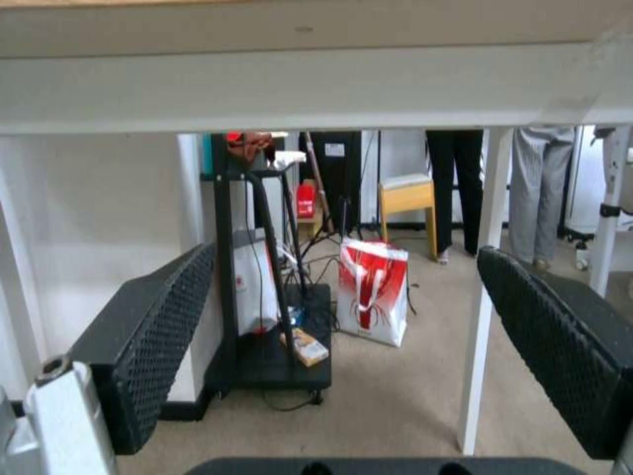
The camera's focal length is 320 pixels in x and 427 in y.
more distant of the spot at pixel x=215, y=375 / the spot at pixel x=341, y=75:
The spot at pixel x=215, y=375.
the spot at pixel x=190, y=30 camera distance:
203 mm.
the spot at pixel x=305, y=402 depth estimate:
1055 mm.
